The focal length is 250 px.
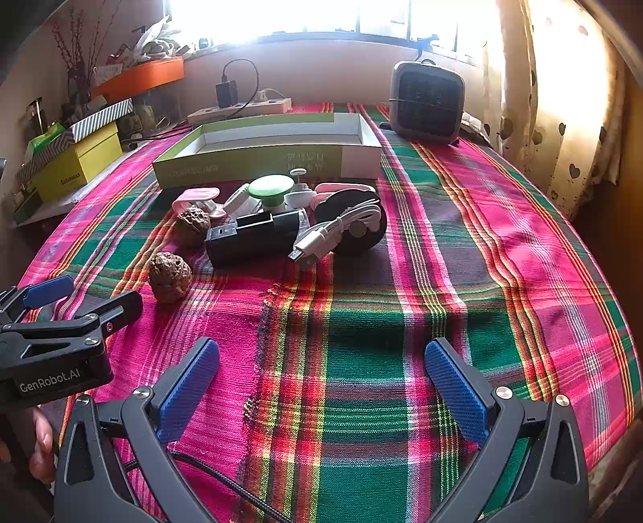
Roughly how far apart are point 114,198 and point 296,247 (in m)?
0.294

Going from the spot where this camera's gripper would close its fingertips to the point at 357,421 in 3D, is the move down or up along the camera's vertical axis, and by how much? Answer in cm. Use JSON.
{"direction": "down", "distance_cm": 2.8}

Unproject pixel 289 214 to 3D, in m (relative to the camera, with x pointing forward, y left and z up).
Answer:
(0.151, 0.019, 0.034)

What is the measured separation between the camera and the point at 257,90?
0.543 meters

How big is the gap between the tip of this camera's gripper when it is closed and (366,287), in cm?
3.8

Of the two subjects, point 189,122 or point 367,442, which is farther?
point 189,122

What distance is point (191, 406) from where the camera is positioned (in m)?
0.074

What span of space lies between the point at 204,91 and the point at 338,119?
0.528 m

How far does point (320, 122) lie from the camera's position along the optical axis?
0.311 m

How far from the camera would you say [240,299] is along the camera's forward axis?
0.427 ft

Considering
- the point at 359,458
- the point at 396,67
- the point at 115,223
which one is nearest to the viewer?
the point at 359,458

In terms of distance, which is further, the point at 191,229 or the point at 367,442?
the point at 191,229

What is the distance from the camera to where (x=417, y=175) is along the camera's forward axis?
242mm

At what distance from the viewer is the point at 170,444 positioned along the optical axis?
0.252 feet

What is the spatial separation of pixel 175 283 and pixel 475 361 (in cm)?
16.9

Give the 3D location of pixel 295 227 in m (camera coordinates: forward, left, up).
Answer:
(0.149, 0.015, 0.026)

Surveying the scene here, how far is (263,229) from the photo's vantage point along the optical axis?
0.472 feet

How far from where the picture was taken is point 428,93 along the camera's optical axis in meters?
0.273

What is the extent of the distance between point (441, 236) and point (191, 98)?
30.59 inches

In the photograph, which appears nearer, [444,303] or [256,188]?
[444,303]

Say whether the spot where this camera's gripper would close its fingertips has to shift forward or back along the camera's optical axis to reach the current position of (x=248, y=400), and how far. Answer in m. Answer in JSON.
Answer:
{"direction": "back", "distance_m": 0.032}

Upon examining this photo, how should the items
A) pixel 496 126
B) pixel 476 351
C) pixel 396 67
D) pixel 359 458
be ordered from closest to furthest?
1. pixel 359 458
2. pixel 476 351
3. pixel 396 67
4. pixel 496 126

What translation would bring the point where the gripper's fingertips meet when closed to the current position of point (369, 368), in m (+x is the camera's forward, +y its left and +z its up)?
(-0.021, -0.022, -0.009)

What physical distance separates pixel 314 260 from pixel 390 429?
98 mm

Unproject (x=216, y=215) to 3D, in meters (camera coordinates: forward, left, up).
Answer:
(0.182, 0.082, 0.043)

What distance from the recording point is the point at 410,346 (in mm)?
114

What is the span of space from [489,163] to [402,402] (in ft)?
1.277
